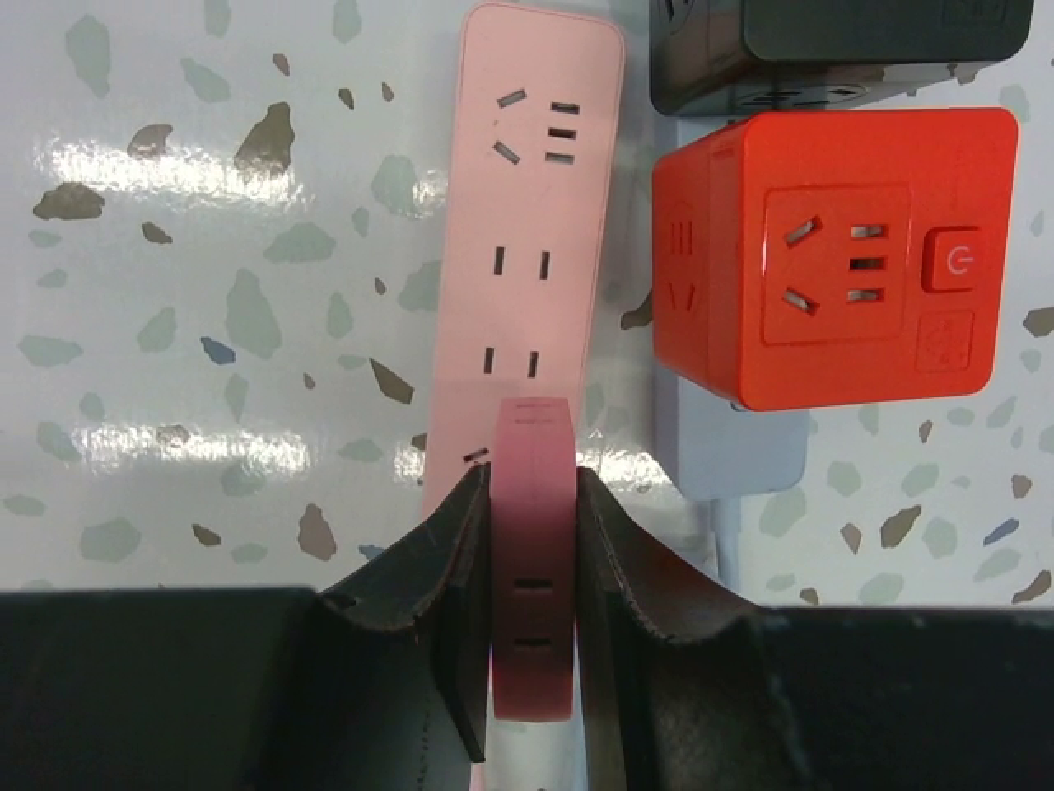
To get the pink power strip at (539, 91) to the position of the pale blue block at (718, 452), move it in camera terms 0.056 meters right, 0.097 meters down and 0.032 meters forward.
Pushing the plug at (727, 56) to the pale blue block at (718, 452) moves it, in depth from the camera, farther
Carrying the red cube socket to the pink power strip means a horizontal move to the left in the frame.
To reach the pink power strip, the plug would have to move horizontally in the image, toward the left.
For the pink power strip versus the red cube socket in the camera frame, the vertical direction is up.
